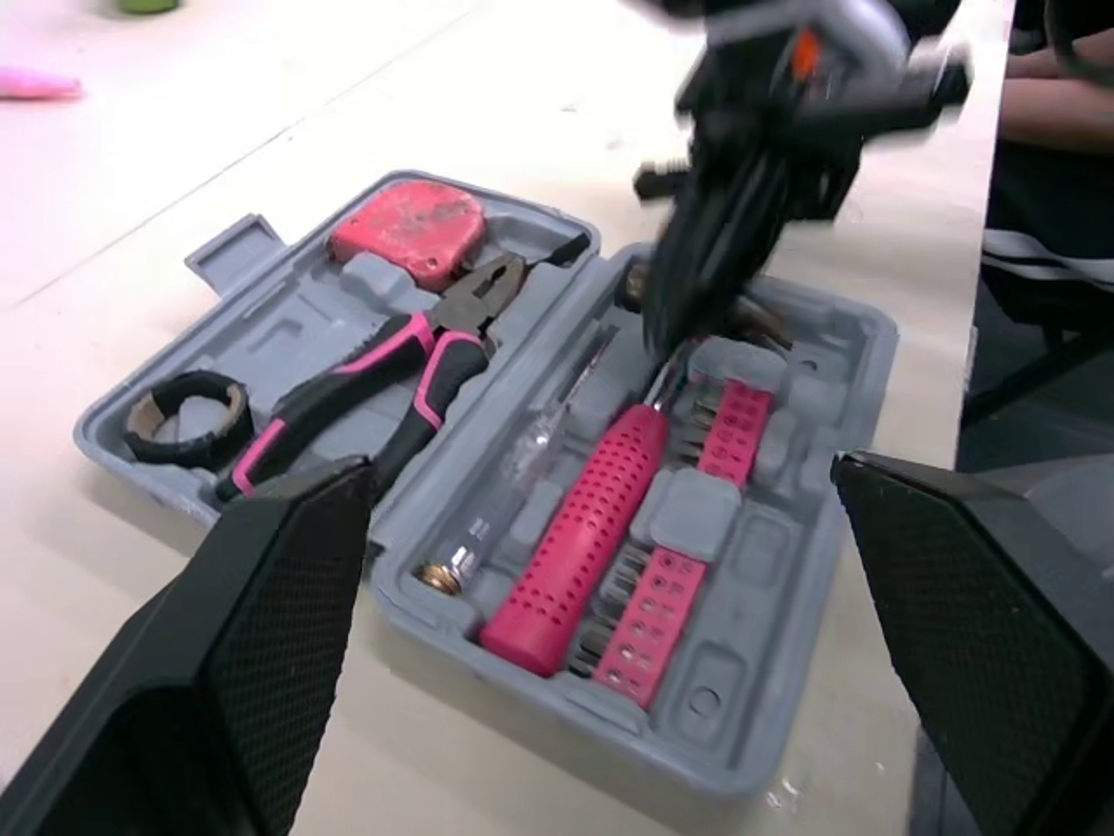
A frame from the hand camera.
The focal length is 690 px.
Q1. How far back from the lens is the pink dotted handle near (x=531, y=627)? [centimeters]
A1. 19 centimeters, roughly.

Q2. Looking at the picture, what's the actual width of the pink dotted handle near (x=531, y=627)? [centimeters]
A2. Probably around 2 centimeters.

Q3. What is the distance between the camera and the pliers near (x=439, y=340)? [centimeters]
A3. 26 centimeters, roughly.

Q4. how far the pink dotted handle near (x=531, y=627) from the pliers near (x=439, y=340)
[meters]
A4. Straight line: 0.12 meters.

